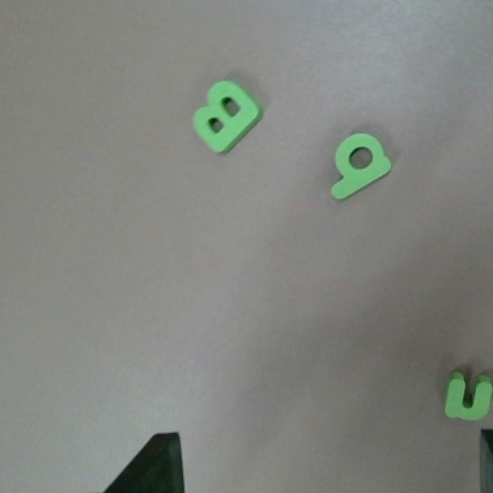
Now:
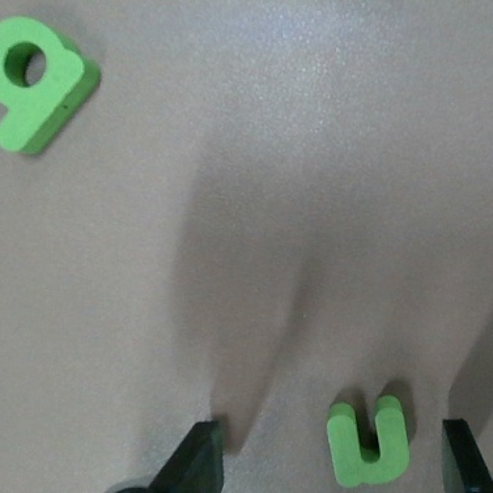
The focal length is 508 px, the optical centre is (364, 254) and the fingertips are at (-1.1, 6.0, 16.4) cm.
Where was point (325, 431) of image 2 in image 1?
[445, 384]
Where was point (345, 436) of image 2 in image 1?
[456, 390]
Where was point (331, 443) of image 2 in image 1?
[448, 392]
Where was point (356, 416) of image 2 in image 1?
[464, 381]
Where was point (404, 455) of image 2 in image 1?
[487, 407]
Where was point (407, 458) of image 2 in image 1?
[486, 410]
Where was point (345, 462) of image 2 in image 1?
[452, 404]
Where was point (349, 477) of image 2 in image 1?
[453, 413]
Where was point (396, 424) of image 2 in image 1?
[487, 391]
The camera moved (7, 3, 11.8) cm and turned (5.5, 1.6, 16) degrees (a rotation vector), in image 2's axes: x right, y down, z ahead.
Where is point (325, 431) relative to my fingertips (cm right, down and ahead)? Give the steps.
Match in image 1: (445, 384)
Lens distortion: small
Without the rotation = (445, 384) rotated by (-5.5, -1.6, -16) degrees = (473, 410)
Shift in x = 473 - 325 = 148 px
Pixels from centre = 473 - 364 = 109 px
Depth = (focal length * move right - pixels from centre * move ahead) / shift = (508 * 7 - 109 * 11.8) / 148 = (3556 - 1286.2) / 148 = 2269.8 / 148 = 15.3 cm
Right of the camera = (x - centre x) * depth / focal length = (325 - 364) * 15.3 / 508 = -1.2 cm
Down from the camera = (y - centre y) * depth / focal length = (431 - 254) * 15.3 / 508 = 5.3 cm
Offset = (right, down, depth) - fingertips = (-1.2, 5.3, 15.3) - (-1.1, 6.0, 16.4) = (-0.1, -0.7, -1.1) cm
Between the fingers? yes
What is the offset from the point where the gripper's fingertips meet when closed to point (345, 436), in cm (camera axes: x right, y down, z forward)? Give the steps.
Match in image 1: (456, 390)
Lens distortion: small
Without the rotation = (456, 390) rotated by (-5.5, -1.6, -16) degrees = (485, 412)
Shift in x = 485 - 345 = 140 px
Pixels from centre = 485 - 364 = 121 px
Depth = (focal length * move right - pixels from centre * move ahead) / shift = (508 * 7 - 121 * 11.8) / 140 = (3556 - 1427.8) / 140 = 2128.2 / 140 = 15.2 cm
Right of the camera = (x - centre x) * depth / focal length = (345 - 364) * 15.2 / 508 = -0.6 cm
Down from the camera = (y - centre y) * depth / focal length = (436 - 254) * 15.2 / 508 = 5.4 cm
Offset = (right, down, depth) - fingertips = (-0.6, 5.4, 15.2) - (-1.1, 6.0, 16.4) = (0.5, -0.6, -1.2) cm
Between the fingers? yes
